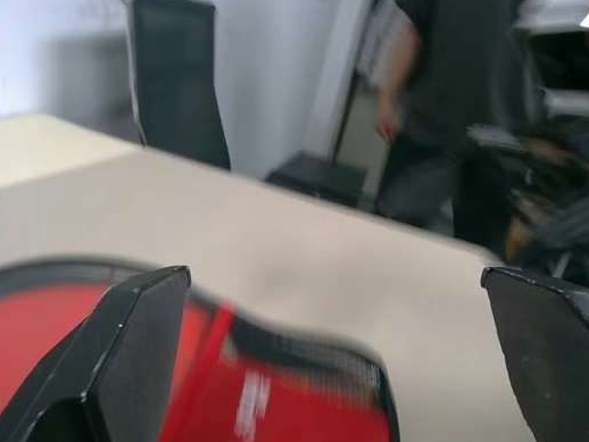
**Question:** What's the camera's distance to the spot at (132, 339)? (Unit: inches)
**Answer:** Measured from the camera, the spot at (132, 339) is 2.8 inches away.

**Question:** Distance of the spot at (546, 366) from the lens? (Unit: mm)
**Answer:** The spot at (546, 366) appears at a camera distance of 77 millimetres.

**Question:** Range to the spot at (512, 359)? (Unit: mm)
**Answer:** The spot at (512, 359) appears at a camera distance of 89 millimetres.

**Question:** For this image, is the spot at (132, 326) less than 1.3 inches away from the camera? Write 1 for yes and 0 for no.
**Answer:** 0

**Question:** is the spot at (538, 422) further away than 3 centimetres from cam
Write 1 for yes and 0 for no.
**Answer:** 1

